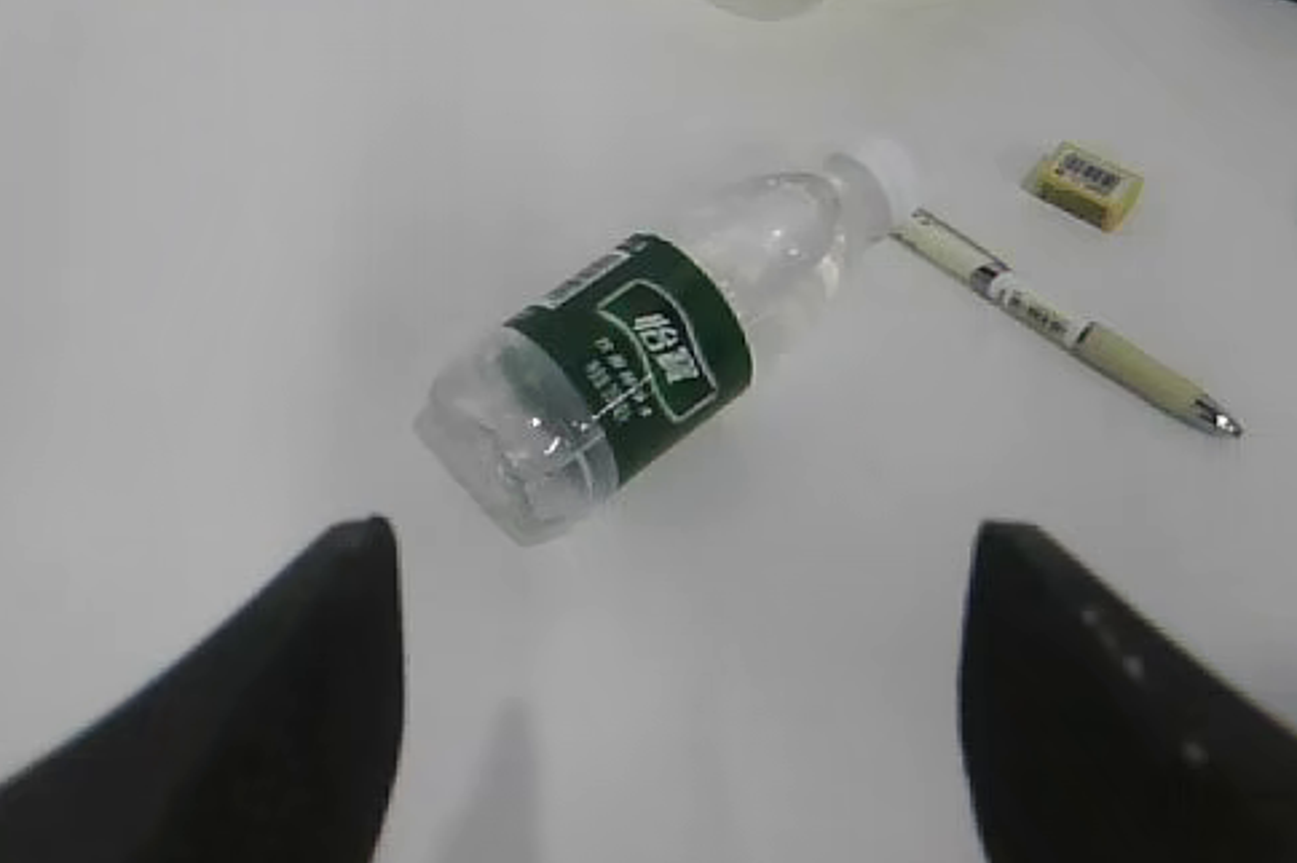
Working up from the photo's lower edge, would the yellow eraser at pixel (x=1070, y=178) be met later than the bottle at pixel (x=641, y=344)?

yes

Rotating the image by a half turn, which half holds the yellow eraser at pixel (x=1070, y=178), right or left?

left

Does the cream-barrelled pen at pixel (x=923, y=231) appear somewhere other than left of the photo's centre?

yes

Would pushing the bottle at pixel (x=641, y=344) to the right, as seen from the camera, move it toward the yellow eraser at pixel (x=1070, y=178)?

yes

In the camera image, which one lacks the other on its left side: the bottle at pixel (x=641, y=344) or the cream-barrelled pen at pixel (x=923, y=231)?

the bottle

